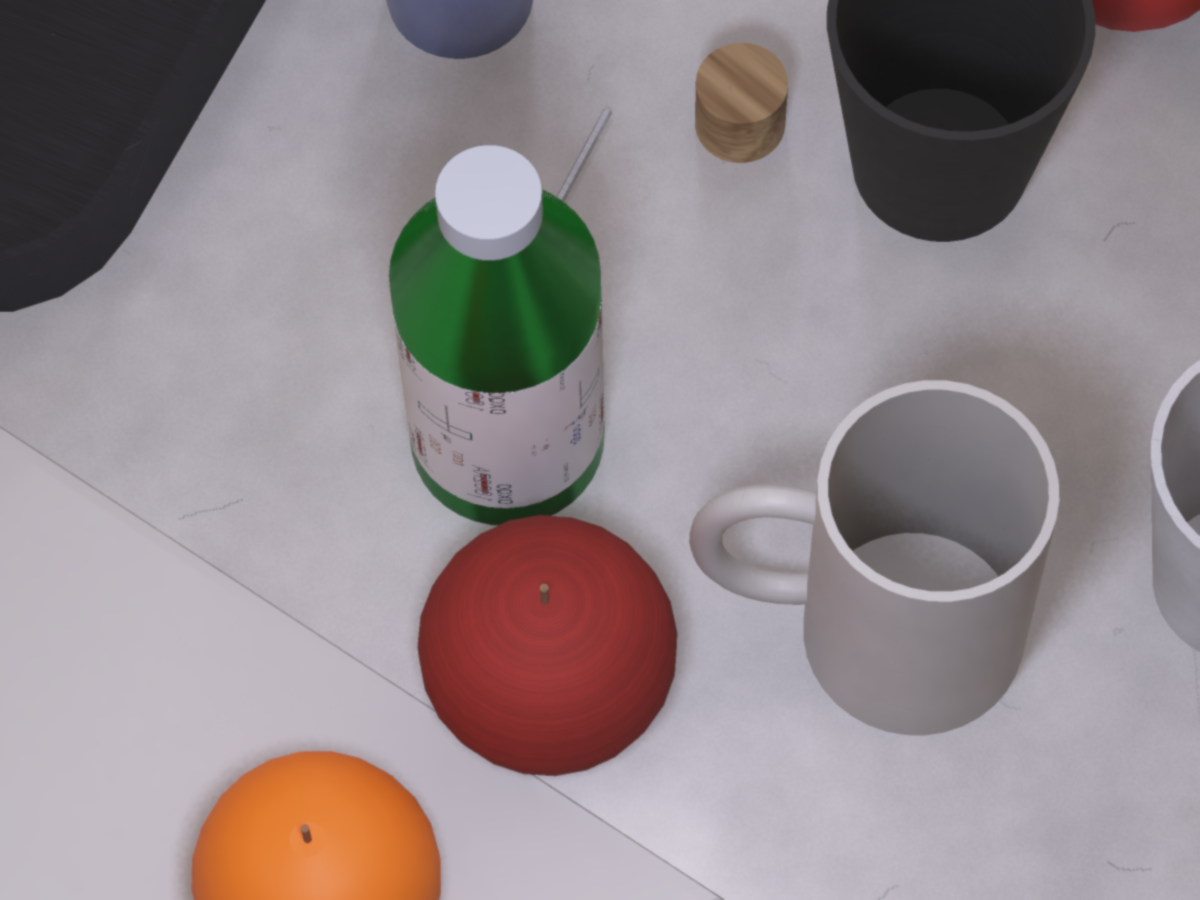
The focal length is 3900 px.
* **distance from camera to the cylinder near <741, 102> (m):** 1.27
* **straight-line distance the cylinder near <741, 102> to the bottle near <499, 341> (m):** 0.18
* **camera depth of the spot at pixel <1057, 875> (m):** 1.19
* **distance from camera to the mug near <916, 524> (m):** 1.23
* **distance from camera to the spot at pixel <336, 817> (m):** 1.13
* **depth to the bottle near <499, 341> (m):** 1.13
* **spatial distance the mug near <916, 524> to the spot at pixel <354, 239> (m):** 0.21
